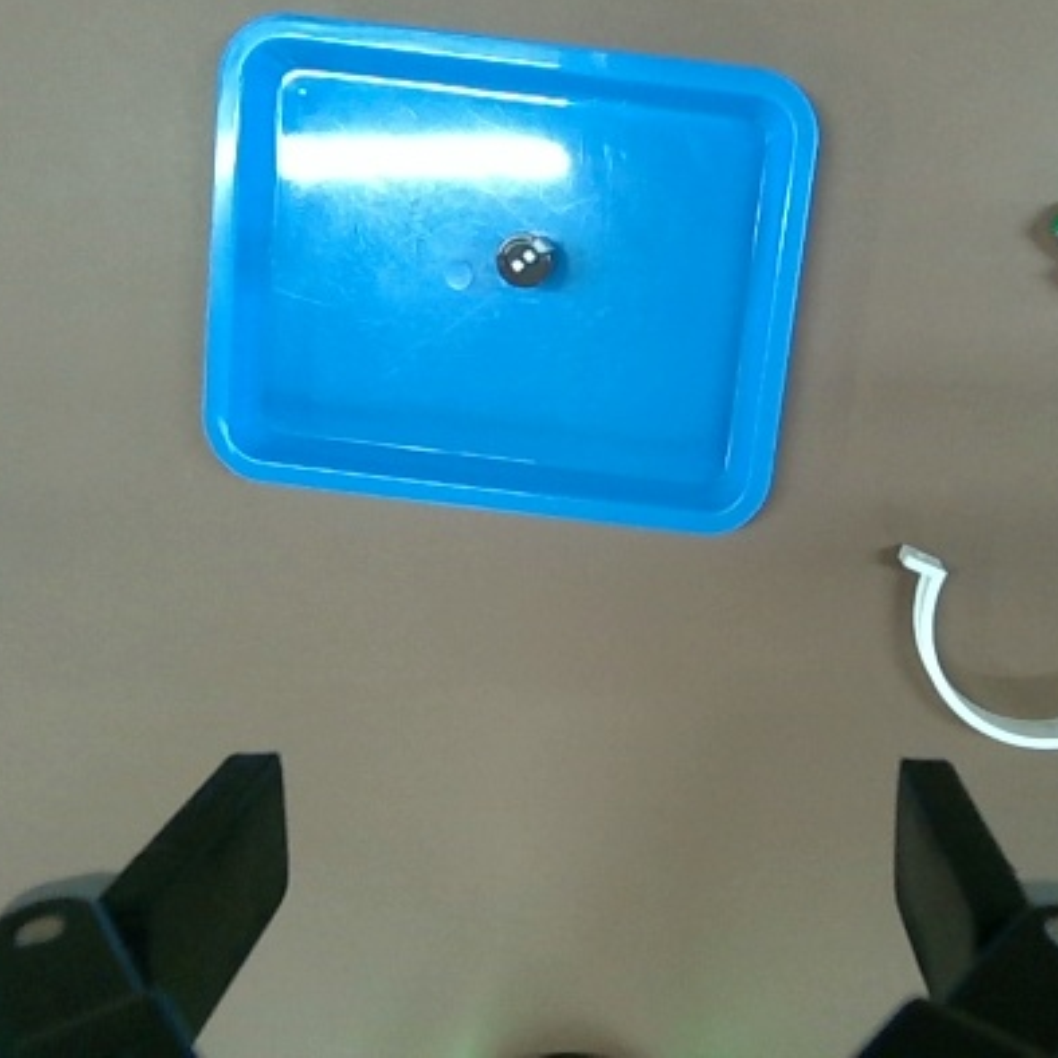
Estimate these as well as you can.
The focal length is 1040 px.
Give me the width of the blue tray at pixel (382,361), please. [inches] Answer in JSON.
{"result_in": 13.0}
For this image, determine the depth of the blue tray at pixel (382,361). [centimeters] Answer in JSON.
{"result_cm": 62.2}
